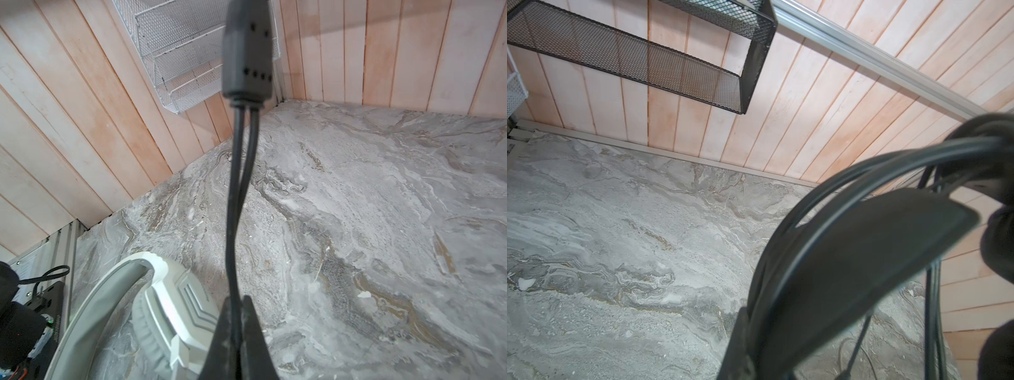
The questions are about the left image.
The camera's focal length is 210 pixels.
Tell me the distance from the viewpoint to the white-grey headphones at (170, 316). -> 18.2 cm.
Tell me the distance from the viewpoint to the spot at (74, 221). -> 53.2 cm.
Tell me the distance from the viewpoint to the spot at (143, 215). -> 46.0 cm.
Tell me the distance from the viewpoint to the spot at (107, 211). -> 57.9 cm.
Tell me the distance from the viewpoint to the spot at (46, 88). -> 42.2 cm.
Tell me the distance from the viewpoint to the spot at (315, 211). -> 33.4 cm.
